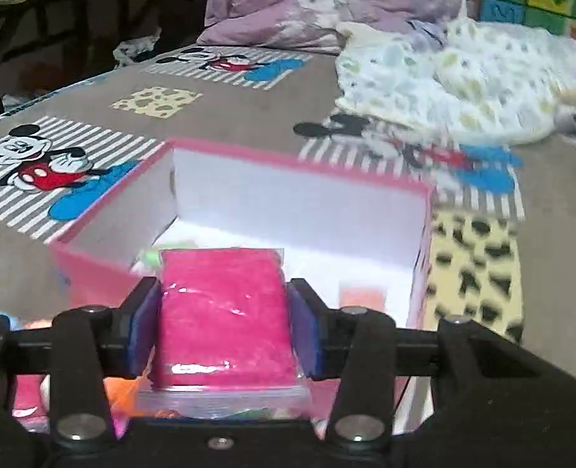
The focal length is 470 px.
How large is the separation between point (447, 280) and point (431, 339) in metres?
0.401

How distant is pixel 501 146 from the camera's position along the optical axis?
2.439 ft

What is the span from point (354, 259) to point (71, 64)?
1.933 metres

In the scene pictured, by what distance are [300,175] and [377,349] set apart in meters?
0.375

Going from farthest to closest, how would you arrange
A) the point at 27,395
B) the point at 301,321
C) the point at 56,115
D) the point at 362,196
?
1. the point at 56,115
2. the point at 362,196
3. the point at 27,395
4. the point at 301,321

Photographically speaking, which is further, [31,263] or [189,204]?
[189,204]

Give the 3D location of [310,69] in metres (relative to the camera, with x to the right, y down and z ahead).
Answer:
(0.059, -0.377, 1.041)

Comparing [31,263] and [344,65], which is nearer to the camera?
[31,263]

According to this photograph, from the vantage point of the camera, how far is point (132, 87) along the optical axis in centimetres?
91.2

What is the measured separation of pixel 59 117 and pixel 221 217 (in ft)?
1.569

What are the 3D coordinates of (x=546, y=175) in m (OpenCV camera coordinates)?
(0.420, -0.081, 0.673)

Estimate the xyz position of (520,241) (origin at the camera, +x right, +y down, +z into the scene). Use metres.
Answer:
(0.289, 0.016, 0.531)

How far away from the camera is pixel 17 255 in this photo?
456 mm

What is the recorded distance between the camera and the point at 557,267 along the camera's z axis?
19.39 inches

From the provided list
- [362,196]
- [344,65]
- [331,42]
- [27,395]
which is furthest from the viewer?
[331,42]

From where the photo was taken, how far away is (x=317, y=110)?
840 mm

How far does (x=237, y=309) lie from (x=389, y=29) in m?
1.147

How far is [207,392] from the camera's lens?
0.366ft

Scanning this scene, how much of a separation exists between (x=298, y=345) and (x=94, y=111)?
80.7cm

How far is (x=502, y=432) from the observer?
0.187ft

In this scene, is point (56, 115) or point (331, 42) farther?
point (331, 42)

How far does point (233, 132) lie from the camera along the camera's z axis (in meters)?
0.743

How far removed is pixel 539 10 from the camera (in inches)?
53.15
